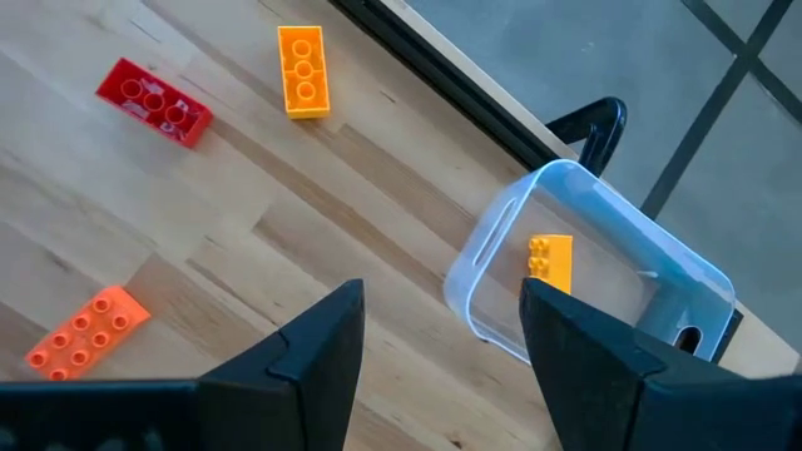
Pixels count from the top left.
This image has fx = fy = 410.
To help someone find the red block near (x=132, y=89), should I tell them to look right of the yellow-orange block near (x=549, y=248) in the image? Answer: no
A list of the two items meant to run from left to right was accidentally written right to left. Which item heads that mistaken list, the yellow-orange block near (x=549, y=248) or the orange block near (x=93, y=332)? Answer: the yellow-orange block
If the gripper is at the image centre, which way, left or right, must it move in the image to reach the orange block near (x=93, y=332)? Answer: left
Reading the image from its top edge downward, does the yellow-orange block near (x=549, y=248) come after the red block near (x=132, y=89)? Answer: yes
Assuming grippers parked at each side edge of the image and the closer one picks things up, will the left gripper pick up the red block near (x=132, y=89)? Answer: yes
